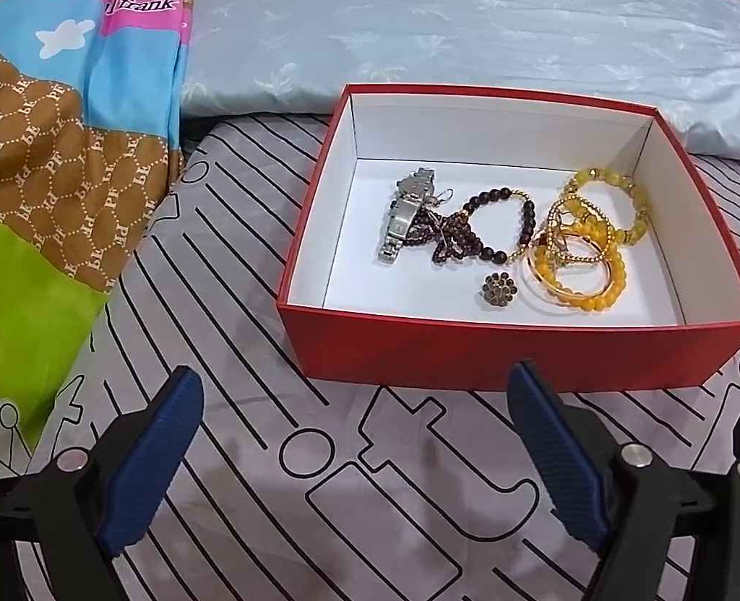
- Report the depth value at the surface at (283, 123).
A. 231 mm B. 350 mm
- B. 350 mm
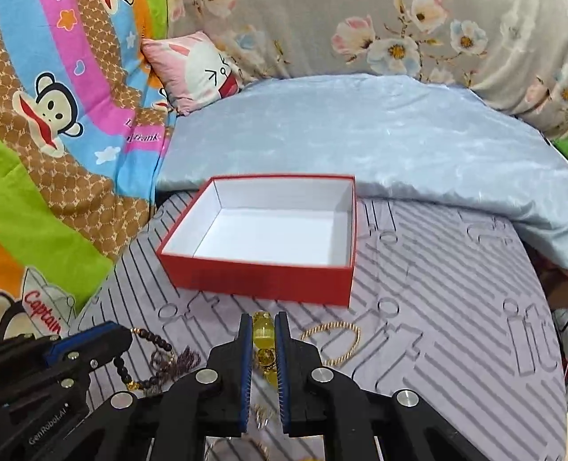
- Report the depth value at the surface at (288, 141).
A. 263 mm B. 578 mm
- B. 578 mm
